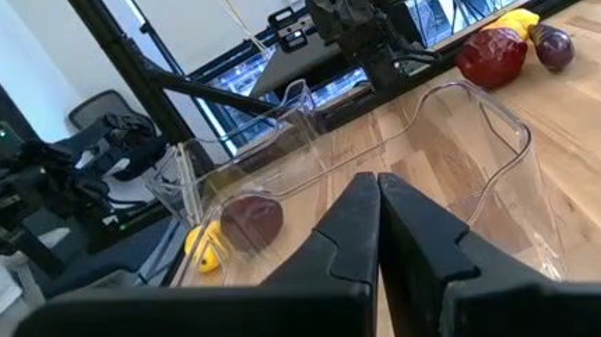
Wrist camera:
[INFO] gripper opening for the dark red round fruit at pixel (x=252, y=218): 7.0 cm
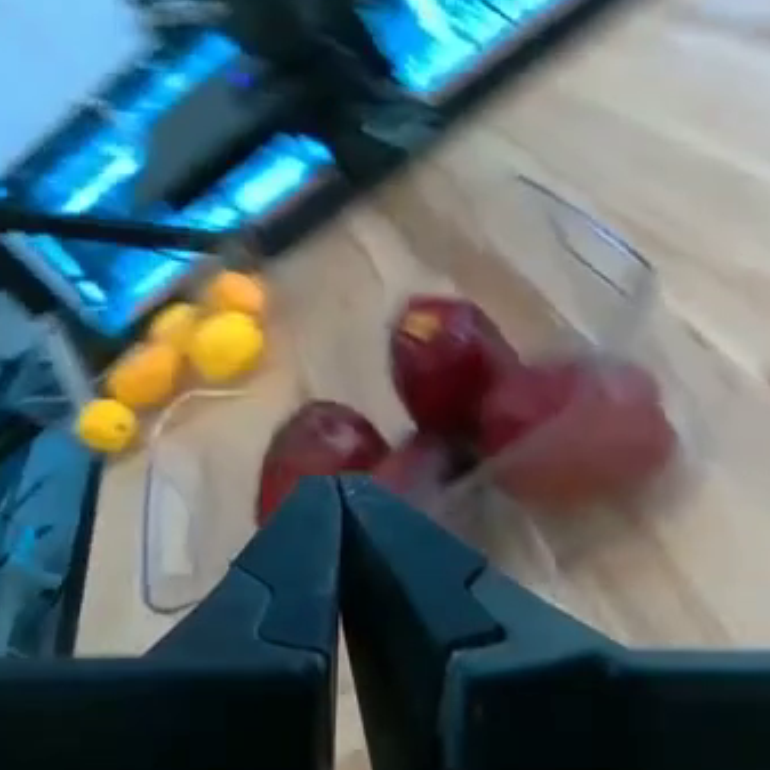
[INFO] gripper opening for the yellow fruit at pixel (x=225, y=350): 6.4 cm
